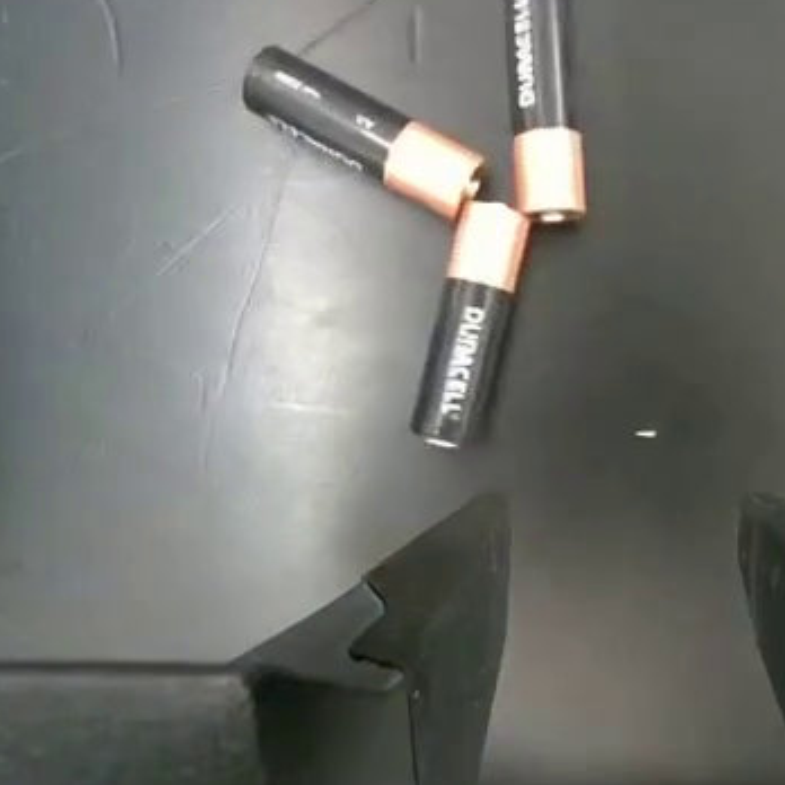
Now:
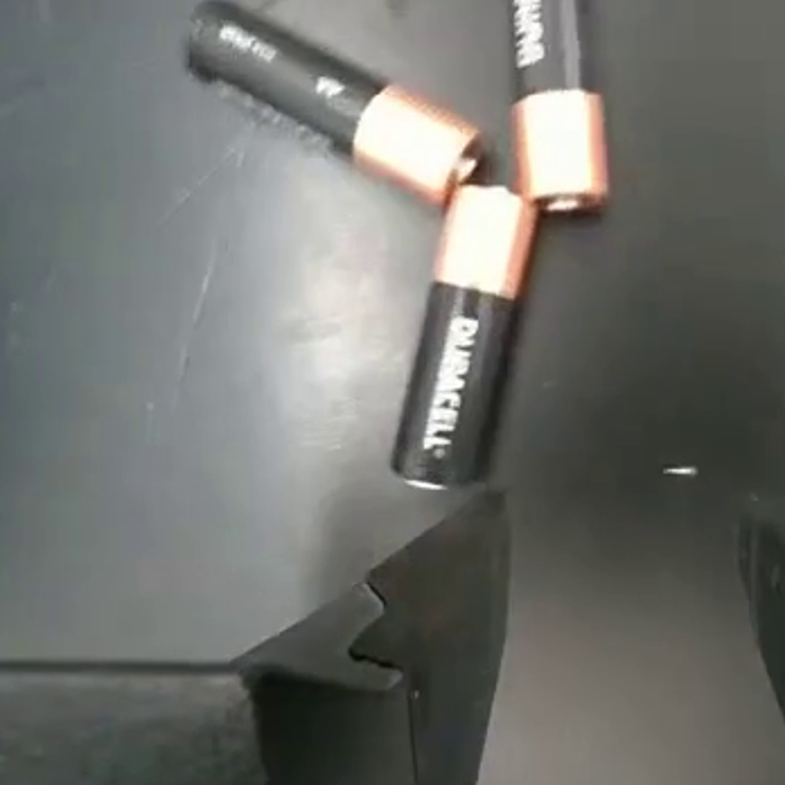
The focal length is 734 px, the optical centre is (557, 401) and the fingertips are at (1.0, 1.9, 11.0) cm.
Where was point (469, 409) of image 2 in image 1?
[476, 381]
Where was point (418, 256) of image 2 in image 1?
[433, 258]
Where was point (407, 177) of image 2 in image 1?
[428, 194]
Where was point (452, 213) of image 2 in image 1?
[463, 224]
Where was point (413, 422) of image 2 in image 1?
[431, 391]
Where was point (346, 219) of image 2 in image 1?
[372, 228]
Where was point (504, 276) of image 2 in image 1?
[505, 274]
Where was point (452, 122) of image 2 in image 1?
[463, 151]
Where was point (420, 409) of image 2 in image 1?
[437, 380]
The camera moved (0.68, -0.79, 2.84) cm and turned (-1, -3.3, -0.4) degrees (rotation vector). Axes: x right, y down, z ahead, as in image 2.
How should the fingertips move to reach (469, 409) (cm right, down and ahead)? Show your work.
Same point in image 1: (476, 381)
Lens distortion: small
Without the rotation = (476, 381) rotated by (1, 3.3, 0.4) degrees = (519, 368)
Shift in x = 519 - 469 = 50 px
Pixels from centre = 519 - 557 = -38 px
Depth = (focal length * move right - pixels from centre * move ahead) / shift = (734 * 0.68 - (-38) * 2.84) / 50 = (499.12 - (-107.92)) / 50 = 607.04 / 50 = 12.1 cm
Right of the camera = (x - centre x) * depth / focal length = (469 - 557) * 12.1 / 734 = -1.5 cm
Down from the camera = (y - centre y) * depth / focal length = (409 - 401) * 12.1 / 734 = 0.1 cm
From the fingertips = (right, down, depth) - fingertips = (-1.5, 0.1, 12.1) - (1.0, 1.9, 11.0) = (-2.5, -1.8, 1.1) cm
Would closing now pinch that exact spot? no
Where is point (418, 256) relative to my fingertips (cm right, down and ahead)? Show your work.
Same point in image 1: (433, 258)
Lens distortion: small
Without the rotation = (433, 258) rotated by (1, 3.3, 0.4) degrees = (477, 245)
Shift in x = 477 - 418 = 59 px
Pixels from centre = 477 - 557 = -80 px
Depth = (focal length * move right - pixels from centre * move ahead) / shift = (734 * 0.68 - (-80) * 2.84) / 59 = (499.12 - (-227.2)) / 59 = 726.32 / 59 = 12.3 cm
Right of the camera = (x - centre x) * depth / focal length = (418 - 557) * 12.3 / 734 = -2.3 cm
Down from the camera = (y - centre y) * depth / focal length = (256 - 401) * 12.3 / 734 = -2.4 cm
From the fingertips = (right, down, depth) - fingertips = (-2.3, -2.4, 12.3) - (1.0, 1.9, 11.0) = (-3.3, -4.3, 1.3) cm
Would closing now pinch that exact spot? no
